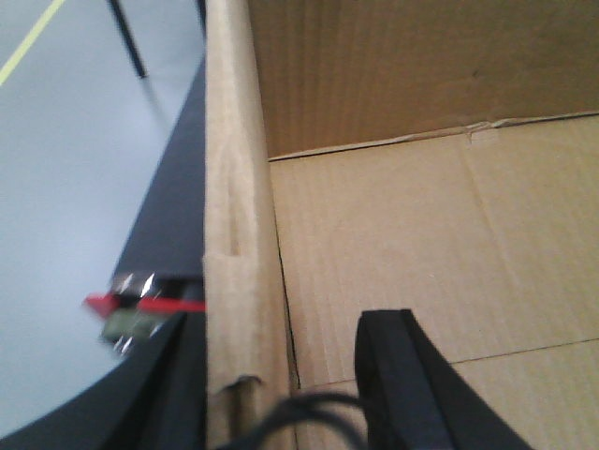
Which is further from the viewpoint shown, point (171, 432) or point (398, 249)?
point (398, 249)

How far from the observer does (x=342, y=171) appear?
1.041 ft

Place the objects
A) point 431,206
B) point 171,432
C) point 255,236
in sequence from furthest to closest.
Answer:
point 431,206 → point 255,236 → point 171,432

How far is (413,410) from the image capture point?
0.242 feet

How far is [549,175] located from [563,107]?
1.98 inches

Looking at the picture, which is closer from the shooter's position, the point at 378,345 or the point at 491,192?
the point at 378,345

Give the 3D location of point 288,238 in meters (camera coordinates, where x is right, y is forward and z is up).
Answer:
(0.001, 0.298, -0.022)

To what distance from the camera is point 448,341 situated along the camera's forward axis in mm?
265

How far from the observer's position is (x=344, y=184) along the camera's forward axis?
0.313 metres

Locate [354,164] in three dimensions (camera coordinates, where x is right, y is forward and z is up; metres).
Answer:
(0.046, 0.319, 0.028)

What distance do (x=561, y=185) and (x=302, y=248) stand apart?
177 mm

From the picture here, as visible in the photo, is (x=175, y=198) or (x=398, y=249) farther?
(x=175, y=198)

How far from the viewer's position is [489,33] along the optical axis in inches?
9.69

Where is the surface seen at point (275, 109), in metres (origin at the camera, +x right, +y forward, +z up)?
(-0.007, 0.279, 0.058)

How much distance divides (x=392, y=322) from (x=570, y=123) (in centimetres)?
30.3

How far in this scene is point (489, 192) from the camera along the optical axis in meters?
0.309

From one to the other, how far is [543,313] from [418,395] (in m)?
0.233

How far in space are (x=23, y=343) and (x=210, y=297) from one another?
1.226 metres

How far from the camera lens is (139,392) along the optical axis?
0.244 feet

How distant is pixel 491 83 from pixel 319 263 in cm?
15.4

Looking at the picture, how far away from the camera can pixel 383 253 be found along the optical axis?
291 millimetres

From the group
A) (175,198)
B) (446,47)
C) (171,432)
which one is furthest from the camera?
(175,198)

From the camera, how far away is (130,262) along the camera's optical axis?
21.64 inches
